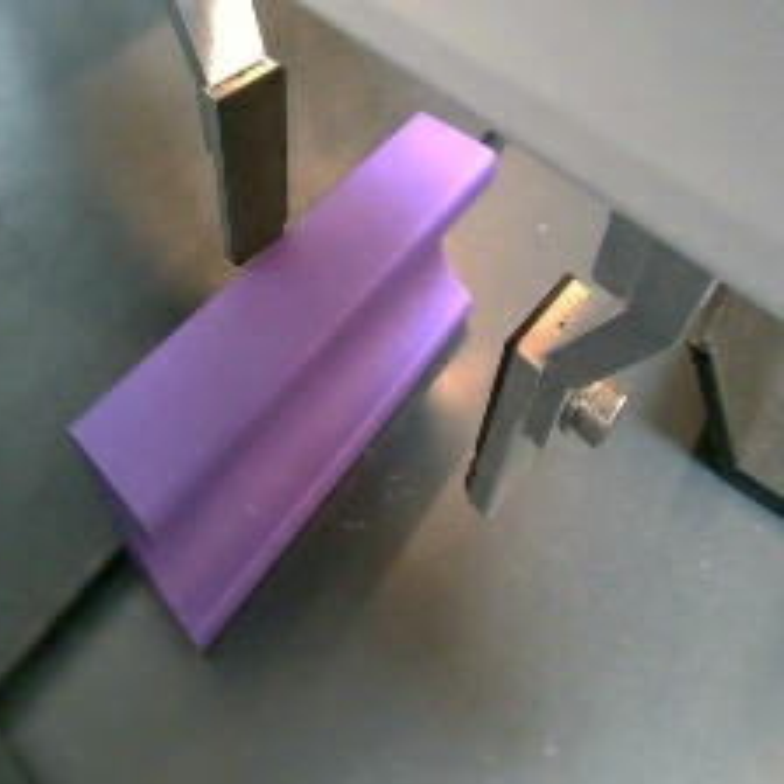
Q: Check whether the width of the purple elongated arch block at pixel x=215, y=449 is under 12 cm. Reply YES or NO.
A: YES
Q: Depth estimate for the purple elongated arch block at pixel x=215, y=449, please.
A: Around 13.5 cm.
